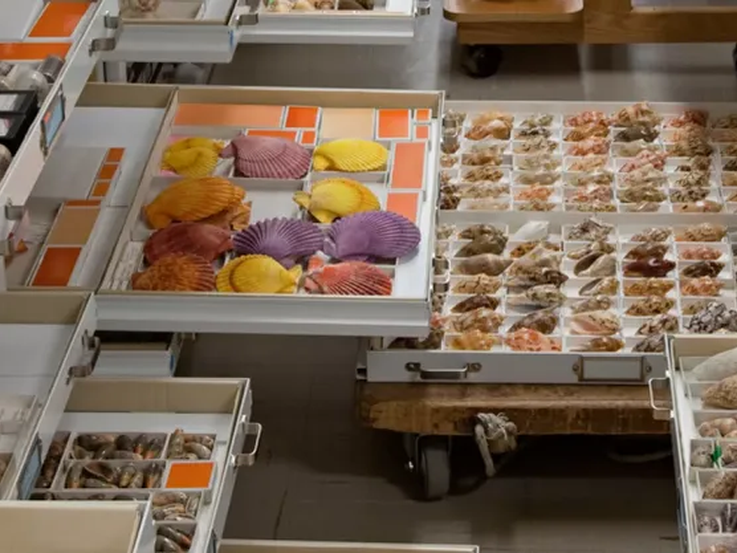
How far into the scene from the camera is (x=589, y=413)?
139 inches

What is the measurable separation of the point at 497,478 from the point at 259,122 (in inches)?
45.8

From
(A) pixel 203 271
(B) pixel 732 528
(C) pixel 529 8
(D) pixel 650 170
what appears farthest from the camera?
(C) pixel 529 8

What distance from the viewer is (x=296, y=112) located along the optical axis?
425 centimetres

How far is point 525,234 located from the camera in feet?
13.5

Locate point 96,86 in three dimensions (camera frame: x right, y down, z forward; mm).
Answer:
(-722, -504, 4204)

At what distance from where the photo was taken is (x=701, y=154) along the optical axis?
446 centimetres

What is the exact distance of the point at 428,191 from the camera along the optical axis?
12.5 feet

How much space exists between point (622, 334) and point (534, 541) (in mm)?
535

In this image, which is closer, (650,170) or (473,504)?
(473,504)

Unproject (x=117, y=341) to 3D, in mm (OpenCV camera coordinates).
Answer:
(-555, 144, 3503)

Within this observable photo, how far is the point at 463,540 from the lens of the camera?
3.61m

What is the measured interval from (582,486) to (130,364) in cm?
115

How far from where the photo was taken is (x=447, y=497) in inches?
148

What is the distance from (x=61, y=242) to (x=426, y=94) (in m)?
1.08

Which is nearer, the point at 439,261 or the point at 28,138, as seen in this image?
the point at 28,138

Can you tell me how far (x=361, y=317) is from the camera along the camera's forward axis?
330 cm

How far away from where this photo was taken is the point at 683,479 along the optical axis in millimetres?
2653

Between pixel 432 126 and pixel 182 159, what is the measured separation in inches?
25.7

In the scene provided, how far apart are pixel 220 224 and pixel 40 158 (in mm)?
985

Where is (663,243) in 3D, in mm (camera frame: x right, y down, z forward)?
(775, -87, 4045)

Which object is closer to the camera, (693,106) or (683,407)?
(683,407)

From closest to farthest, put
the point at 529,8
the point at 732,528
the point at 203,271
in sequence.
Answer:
1. the point at 732,528
2. the point at 203,271
3. the point at 529,8
